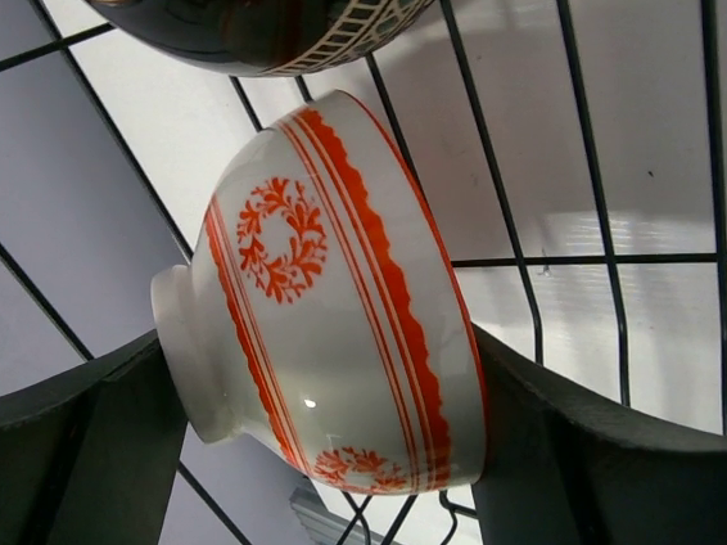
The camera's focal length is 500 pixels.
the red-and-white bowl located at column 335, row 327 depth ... 0.087 m.
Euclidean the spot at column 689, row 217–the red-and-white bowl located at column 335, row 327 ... 0.118 m.
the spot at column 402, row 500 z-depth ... 0.370 m.
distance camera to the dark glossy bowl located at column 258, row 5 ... 0.091 m.
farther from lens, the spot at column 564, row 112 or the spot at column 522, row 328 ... The spot at column 522, row 328.
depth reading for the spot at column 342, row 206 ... 0.086 m.
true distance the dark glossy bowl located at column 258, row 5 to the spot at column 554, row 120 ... 0.095 m.
